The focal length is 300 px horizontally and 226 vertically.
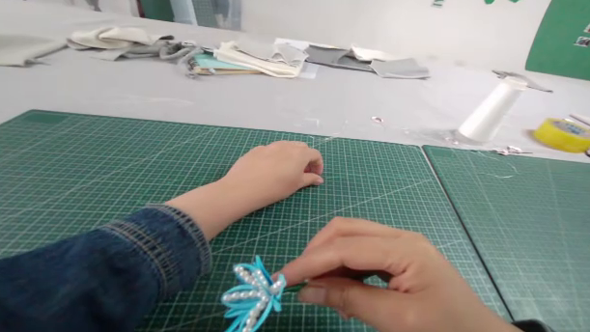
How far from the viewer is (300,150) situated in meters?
0.362

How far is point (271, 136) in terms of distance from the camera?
0.509m

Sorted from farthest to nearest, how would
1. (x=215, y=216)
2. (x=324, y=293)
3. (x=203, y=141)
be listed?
(x=203, y=141) → (x=215, y=216) → (x=324, y=293)

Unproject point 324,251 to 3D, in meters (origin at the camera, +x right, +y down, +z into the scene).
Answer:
(0.019, 0.062, 0.182)

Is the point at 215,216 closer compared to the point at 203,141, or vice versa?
the point at 215,216

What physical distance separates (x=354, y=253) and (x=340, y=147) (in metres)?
0.331

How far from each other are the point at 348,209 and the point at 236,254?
0.451ft

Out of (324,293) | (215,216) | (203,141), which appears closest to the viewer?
(324,293)

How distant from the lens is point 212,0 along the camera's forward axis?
2.149m

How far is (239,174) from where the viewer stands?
31.5cm

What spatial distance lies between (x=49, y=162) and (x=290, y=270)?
15.29 inches

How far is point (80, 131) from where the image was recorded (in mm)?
487

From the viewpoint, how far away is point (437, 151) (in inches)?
19.92

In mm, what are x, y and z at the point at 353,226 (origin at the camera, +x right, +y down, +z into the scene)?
(40, 51, 201)

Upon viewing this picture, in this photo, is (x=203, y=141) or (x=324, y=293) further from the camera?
(x=203, y=141)

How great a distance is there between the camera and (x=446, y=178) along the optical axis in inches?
17.52

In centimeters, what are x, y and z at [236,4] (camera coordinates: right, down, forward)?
(-51.9, -187.7, 250.1)

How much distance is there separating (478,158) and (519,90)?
0.179 metres

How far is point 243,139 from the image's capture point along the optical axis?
0.492 m

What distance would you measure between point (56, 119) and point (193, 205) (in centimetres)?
37.3

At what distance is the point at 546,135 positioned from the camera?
58.3 cm

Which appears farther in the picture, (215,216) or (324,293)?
(215,216)

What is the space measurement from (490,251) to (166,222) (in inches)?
13.41
